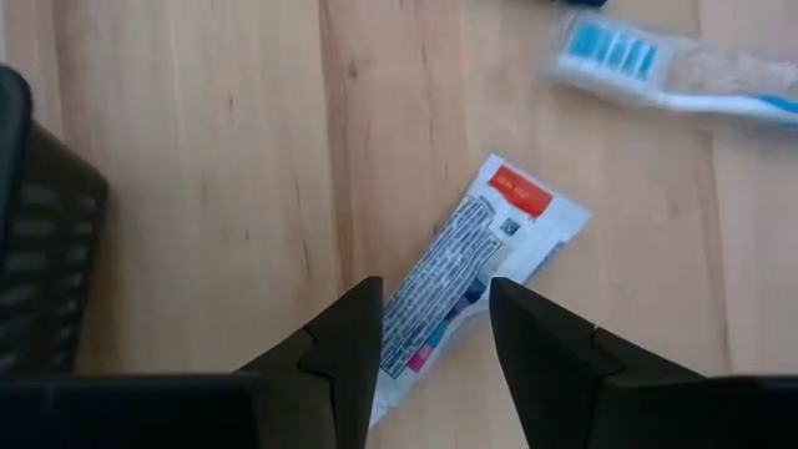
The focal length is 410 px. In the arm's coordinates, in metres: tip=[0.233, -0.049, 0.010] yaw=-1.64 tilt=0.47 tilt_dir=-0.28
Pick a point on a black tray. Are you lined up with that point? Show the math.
Black tray: pixel (44, 262)
Going straight down, the gripper lands at: (430, 295)
Gap right in the picture ≈ -0.091 m
Gap up in the picture ≈ 0.010 m
Picture right, in the arm's axes = (cos(yaw), sin(yaw)) = (cos(-1.64), sin(-1.64)) = (-0.069, -0.998)
Picture up, in the arm's axes = (-sin(yaw), cos(yaw)) = (0.998, -0.069)
Move = gap right * picture right + gap up * picture up = -0.091 * (-0.069, -0.998) + 0.010 * (0.998, -0.069) = (0.016, 0.090) m
Target = tip + move = (0.233, -0.049) + (0.016, 0.090) = (0.249, 0.041) m
Distance to move = sqrt(0.016^2 + 0.090^2) = 0.091 m
Lined up (within 0.02 m)? 0.091 >= 0.02, so no
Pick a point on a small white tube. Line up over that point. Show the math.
Small white tube: pixel (468, 268)
Going straight down, the gripper lands at: (430, 295)
Gap right in the picture ≈ 0.012 m
Gap up in the picture ≈ 0.009 m
Picture right, in the arm's axes = (cos(yaw), sin(yaw)) = (cos(-1.64), sin(-1.64)) = (-0.069, -0.998)
Picture up, in the arm's axes = (-sin(yaw), cos(yaw)) = (0.998, -0.069)
Move = gap right * picture right + gap up * picture up = 0.012 * (-0.069, -0.998) + 0.009 * (0.998, -0.069) = (0.008, -0.013) m
Target = tip + move = (0.233, -0.049) + (0.008, -0.013) = (0.241, -0.062) m
Distance to move = sqrt(0.008^2 + (-0.013)^2) = 0.015 m
Lined up already (within 0.02 m)? 0.015 < 0.02, so yes
